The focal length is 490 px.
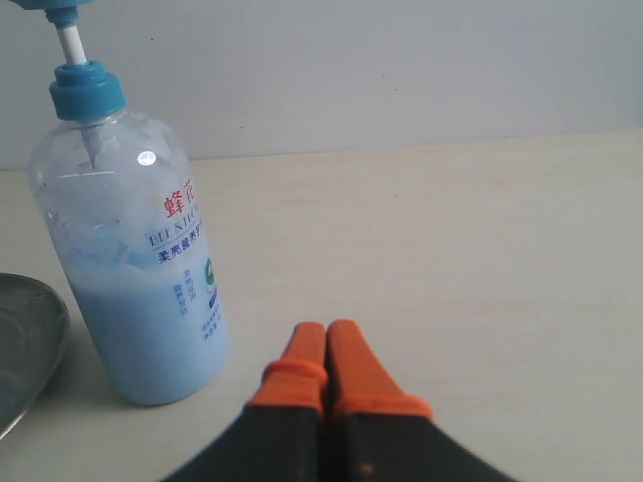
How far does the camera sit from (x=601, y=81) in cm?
64.3

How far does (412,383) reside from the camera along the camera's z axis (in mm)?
346

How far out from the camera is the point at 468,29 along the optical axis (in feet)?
1.993

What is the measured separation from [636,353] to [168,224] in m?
0.334

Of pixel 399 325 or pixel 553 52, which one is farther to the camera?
pixel 553 52

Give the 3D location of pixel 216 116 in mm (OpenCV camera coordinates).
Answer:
(-140, -142, 673)

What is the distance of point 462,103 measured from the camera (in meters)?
0.660

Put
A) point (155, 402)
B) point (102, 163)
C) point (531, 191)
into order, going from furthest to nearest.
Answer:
point (531, 191), point (155, 402), point (102, 163)

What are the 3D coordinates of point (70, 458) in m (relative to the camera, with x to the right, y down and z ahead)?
(-0.156, 0.149, 0.314)

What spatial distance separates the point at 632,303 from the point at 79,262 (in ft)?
1.333

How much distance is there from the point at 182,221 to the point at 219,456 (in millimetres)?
240

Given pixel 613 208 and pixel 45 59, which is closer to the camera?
pixel 613 208

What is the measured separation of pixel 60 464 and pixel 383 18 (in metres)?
0.546

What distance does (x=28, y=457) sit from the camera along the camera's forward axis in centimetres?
31.6

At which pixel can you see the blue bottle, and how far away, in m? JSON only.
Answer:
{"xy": [142, 272], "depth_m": 0.287}

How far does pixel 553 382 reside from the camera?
0.341 m

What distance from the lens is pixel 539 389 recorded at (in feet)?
1.104

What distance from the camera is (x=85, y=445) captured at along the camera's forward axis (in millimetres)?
321
